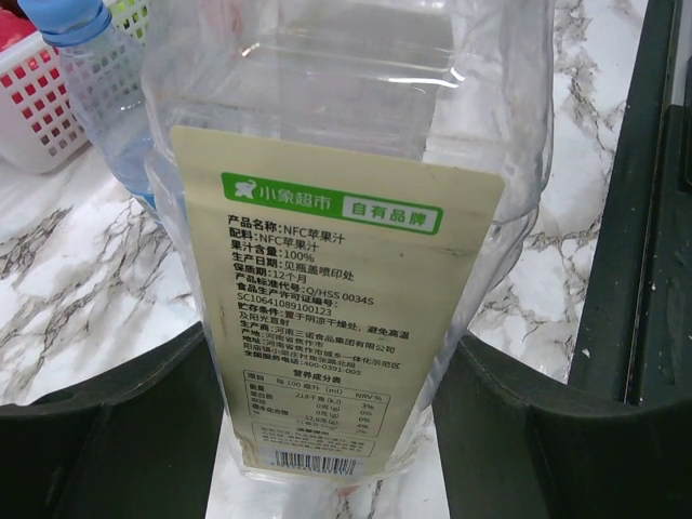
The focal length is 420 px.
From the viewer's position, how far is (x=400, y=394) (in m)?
0.10

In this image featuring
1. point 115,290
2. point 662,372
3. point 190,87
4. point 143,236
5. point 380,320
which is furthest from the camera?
point 143,236

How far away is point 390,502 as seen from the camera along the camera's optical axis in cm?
21.6

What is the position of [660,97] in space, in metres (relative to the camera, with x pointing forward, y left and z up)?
(0.390, -0.290, 0.155)

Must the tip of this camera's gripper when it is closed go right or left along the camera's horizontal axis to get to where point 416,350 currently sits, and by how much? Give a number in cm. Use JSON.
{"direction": "right", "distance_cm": 2.1}

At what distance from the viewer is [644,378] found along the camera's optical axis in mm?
248

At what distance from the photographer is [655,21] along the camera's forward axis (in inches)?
17.97

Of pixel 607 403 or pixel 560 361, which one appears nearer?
pixel 607 403

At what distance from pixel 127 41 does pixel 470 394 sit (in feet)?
0.74

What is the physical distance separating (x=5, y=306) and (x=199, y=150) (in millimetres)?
310

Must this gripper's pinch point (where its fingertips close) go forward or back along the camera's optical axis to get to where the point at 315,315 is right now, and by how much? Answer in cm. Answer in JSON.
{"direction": "back", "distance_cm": 6.2}

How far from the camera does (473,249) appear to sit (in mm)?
70

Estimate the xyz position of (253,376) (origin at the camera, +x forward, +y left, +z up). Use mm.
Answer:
(107, 24, -28)

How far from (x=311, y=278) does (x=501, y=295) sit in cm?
22.6

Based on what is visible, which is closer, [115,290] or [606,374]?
[606,374]

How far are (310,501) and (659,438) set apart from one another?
0.21 metres

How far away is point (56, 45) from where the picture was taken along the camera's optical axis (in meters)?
0.19

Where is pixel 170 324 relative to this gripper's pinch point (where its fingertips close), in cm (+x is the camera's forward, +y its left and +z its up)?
(12.5, 11.0, -2.0)

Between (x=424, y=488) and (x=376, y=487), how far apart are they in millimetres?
25

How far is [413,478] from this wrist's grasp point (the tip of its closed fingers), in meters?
0.12

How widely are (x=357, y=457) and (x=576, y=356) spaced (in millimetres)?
183

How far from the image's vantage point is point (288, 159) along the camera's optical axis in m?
0.06

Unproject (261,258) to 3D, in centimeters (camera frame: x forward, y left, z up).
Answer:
(7.8, 1.6, 0.1)

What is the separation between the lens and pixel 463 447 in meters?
0.10

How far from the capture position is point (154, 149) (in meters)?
0.07

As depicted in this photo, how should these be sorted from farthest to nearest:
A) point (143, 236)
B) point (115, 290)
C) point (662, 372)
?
point (143, 236) → point (115, 290) → point (662, 372)

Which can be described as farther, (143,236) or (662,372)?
(143,236)
